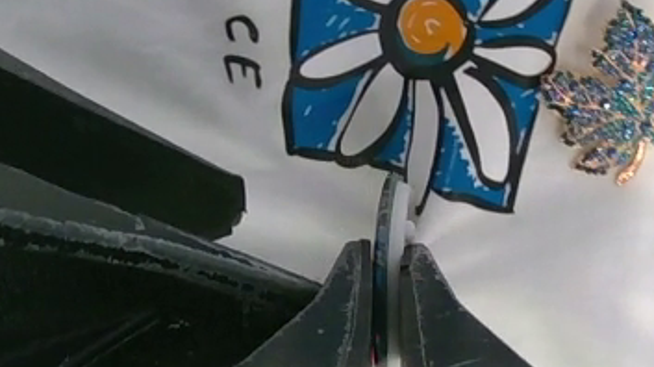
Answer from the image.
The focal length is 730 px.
Split the photo with one vertical cut so the glittery leaf-shaped pin at (x=630, y=112) and the brooch at (x=388, y=210) land in different parts: is the brooch at (x=388, y=210) in the left or right part?
A: left B: right
A
Scanning this photo from bottom to top, which do you reach first, the brooch at (x=388, y=210) or the glittery leaf-shaped pin at (x=630, y=112)?
A: the glittery leaf-shaped pin B: the brooch
B
To hold on to the glittery leaf-shaped pin at (x=630, y=112) for as long as possible while panning, which way should the camera go, left or right?
A: right B: left
A
